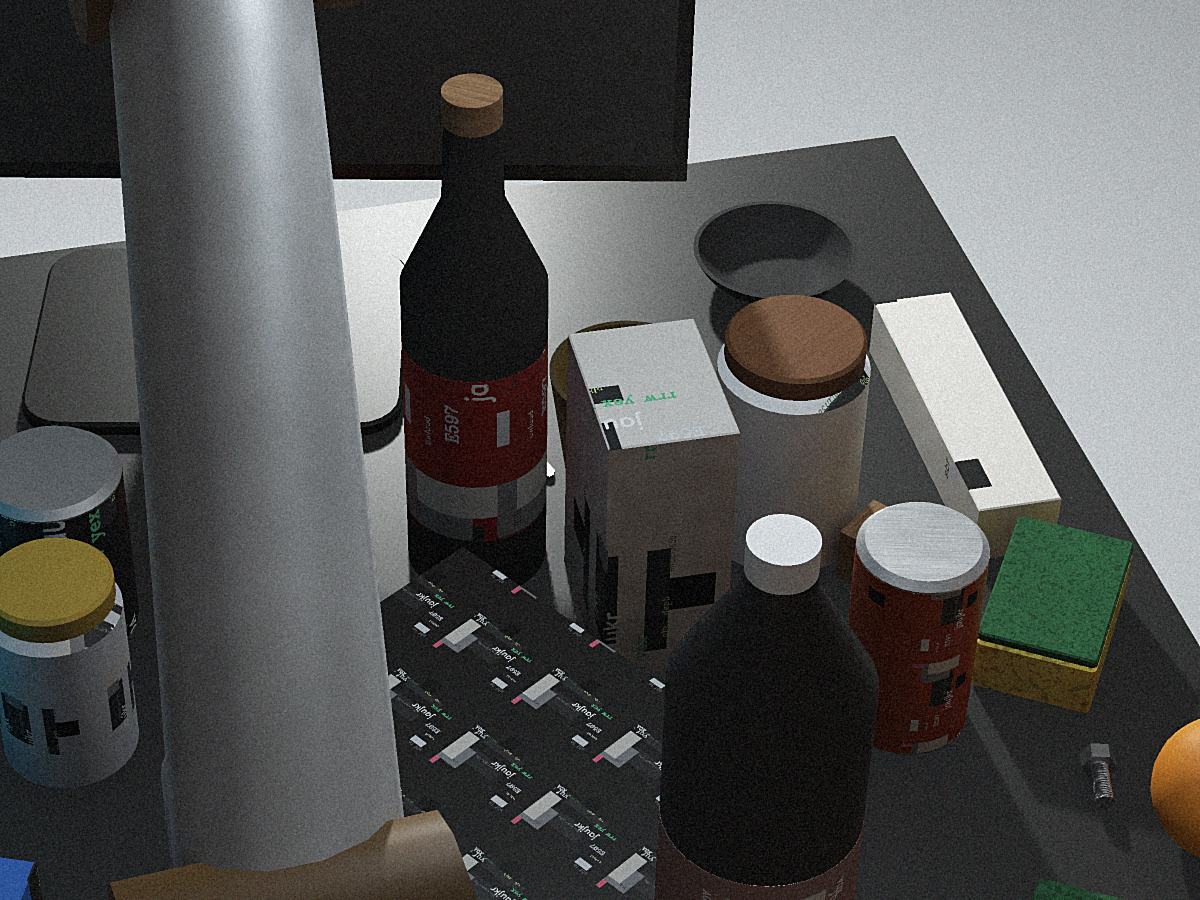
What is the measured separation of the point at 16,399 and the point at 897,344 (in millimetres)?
514

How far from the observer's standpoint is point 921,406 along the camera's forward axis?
1.622m

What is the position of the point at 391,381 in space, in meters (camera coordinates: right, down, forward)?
(-0.122, -0.040, 1.664)

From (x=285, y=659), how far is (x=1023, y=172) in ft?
9.297

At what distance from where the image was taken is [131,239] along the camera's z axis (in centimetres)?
81.2

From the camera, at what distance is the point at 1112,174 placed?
3.481 m

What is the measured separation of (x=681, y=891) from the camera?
1.216 m

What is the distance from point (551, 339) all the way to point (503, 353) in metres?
0.278

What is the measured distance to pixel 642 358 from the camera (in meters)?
1.445

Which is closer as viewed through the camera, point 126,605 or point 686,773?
point 686,773

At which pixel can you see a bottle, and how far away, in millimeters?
[475, 356], 1433 millimeters

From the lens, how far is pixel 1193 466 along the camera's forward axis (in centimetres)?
306.8

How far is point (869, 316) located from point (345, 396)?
978mm

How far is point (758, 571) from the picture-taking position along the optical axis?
43.96 inches

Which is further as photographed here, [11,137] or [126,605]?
[11,137]

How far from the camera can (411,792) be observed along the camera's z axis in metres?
1.361

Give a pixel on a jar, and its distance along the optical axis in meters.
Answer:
(64, 665), 1.368 meters

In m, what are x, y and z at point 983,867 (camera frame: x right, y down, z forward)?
(0.189, 0.206, 1.403)

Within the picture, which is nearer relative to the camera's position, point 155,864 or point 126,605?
point 155,864
